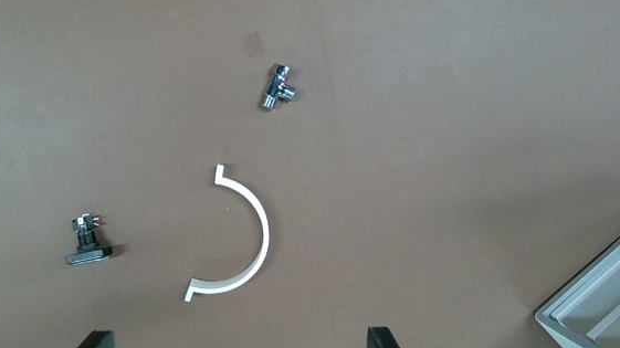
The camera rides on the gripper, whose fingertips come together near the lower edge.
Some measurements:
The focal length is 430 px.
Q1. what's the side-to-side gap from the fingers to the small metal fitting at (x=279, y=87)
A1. 2 cm right.

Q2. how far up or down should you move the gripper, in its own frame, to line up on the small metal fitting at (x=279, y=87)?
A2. 14 cm up.

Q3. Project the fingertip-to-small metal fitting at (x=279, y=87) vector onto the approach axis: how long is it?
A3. Approx. 41 cm.

